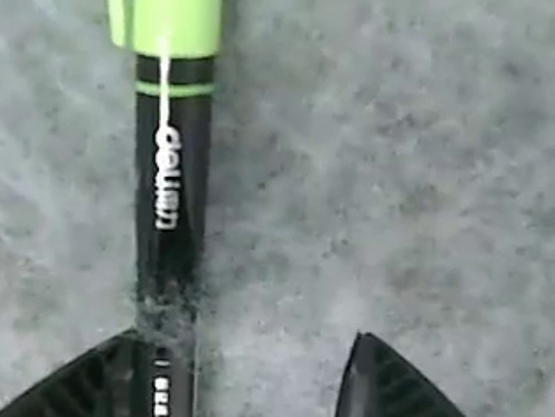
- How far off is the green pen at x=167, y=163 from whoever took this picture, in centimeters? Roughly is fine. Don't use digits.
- eleven centimetres
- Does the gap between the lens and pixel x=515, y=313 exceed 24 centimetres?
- no
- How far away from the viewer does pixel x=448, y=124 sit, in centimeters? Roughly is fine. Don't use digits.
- twelve centimetres
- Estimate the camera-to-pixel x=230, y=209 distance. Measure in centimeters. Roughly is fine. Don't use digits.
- thirteen centimetres
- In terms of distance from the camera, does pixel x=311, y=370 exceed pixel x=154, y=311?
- yes
